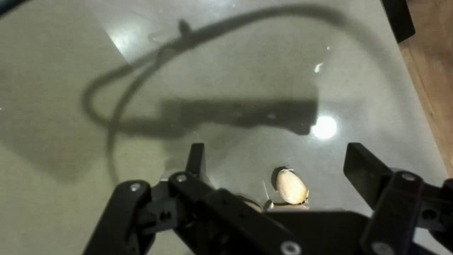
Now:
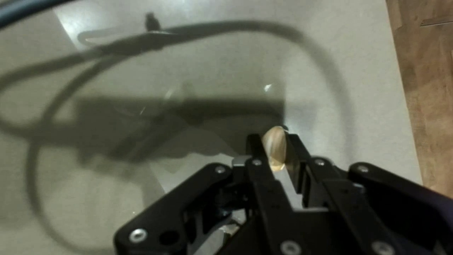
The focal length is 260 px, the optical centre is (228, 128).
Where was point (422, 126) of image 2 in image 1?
out of view
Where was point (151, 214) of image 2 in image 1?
on the gripper
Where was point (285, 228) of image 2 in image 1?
on the gripper
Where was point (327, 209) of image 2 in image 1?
on the gripper
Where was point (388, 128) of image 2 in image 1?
[396, 111]
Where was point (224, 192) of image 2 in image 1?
on the gripper
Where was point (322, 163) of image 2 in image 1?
on the gripper
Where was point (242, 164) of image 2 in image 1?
on the gripper
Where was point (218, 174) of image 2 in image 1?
on the gripper
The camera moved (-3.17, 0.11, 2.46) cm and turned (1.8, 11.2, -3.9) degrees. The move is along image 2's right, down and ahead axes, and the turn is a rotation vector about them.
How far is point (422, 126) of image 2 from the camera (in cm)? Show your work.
In image 1: out of view, so can't triangulate
Depth ~ 135.2 cm
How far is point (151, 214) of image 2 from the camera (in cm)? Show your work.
In image 1: it moves with the camera, so can't triangulate
Depth ~ 9.2 cm
